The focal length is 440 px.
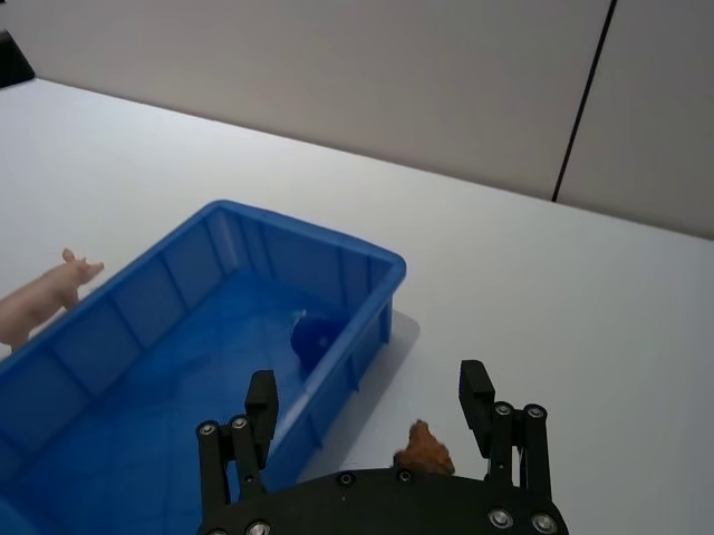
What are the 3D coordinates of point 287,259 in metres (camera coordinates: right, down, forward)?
(-0.055, -0.007, 0.358)

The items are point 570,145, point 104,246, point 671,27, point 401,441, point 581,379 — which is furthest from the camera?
point 104,246

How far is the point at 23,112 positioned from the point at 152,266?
23.95 inches

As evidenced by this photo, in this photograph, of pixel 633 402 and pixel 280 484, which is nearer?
pixel 280 484

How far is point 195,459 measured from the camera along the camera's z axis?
0.276m

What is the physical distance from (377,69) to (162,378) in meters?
0.375

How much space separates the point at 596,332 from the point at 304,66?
42.6 cm

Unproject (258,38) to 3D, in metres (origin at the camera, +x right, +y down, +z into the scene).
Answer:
(-0.118, -0.280, 0.532)

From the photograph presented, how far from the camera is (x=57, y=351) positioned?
10.79 inches

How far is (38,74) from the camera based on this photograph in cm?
84.4

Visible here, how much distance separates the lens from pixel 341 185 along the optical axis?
502 mm

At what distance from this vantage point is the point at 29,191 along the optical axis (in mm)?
538

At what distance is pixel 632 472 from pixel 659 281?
0.181m

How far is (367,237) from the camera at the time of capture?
1.424 ft

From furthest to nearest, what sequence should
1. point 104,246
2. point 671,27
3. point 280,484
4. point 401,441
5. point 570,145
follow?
1. point 104,246
2. point 570,145
3. point 671,27
4. point 401,441
5. point 280,484

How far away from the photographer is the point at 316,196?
0.491 m

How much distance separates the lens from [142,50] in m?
0.648

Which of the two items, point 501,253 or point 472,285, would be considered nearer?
point 472,285

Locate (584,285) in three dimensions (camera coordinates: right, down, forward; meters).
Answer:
(0.194, 0.015, 0.371)

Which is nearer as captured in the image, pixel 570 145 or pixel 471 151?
pixel 570 145

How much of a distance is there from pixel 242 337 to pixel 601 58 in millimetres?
375

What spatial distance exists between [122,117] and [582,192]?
25.63 inches

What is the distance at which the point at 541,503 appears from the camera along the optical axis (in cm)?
10.4
